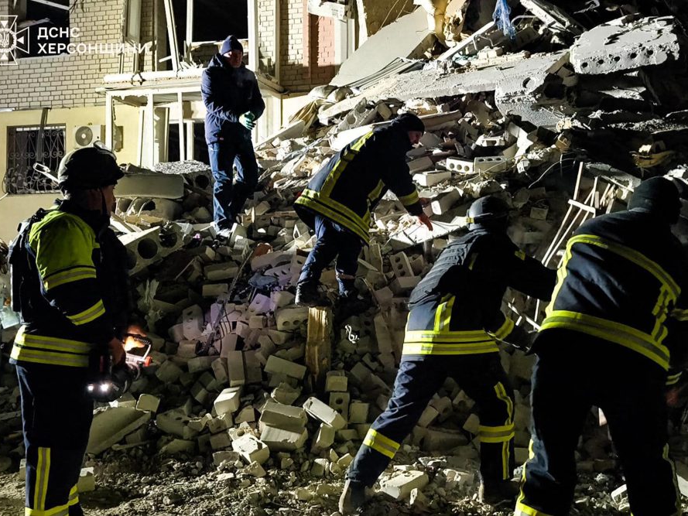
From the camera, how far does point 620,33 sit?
22.4 ft

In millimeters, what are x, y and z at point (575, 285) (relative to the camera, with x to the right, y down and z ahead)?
(1008, 122, 2759)

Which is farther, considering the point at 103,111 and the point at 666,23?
the point at 103,111

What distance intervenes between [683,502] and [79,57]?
43.0 feet

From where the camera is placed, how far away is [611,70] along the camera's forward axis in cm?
659

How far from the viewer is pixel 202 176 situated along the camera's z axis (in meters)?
7.69

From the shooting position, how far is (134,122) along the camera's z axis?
1267 centimetres

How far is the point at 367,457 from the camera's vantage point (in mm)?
3372

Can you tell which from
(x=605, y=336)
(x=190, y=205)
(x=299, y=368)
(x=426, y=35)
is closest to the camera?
(x=605, y=336)

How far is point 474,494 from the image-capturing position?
11.9ft

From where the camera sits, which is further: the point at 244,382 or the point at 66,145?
the point at 66,145

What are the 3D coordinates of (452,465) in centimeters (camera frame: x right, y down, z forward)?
(68, 129, 396)

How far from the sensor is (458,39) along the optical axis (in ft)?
30.6

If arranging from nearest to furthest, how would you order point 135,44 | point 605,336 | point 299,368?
1. point 605,336
2. point 299,368
3. point 135,44

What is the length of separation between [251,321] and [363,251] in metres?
1.19

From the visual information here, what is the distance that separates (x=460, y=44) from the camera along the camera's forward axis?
886cm

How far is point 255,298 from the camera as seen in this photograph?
5.29 meters

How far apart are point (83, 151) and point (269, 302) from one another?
2.46 m

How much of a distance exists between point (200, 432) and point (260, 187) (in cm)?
368

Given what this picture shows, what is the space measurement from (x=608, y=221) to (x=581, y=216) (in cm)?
259

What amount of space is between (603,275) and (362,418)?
2.21 m

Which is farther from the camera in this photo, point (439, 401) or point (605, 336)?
point (439, 401)

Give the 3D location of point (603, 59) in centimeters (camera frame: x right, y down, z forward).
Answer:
(271, -208, 662)
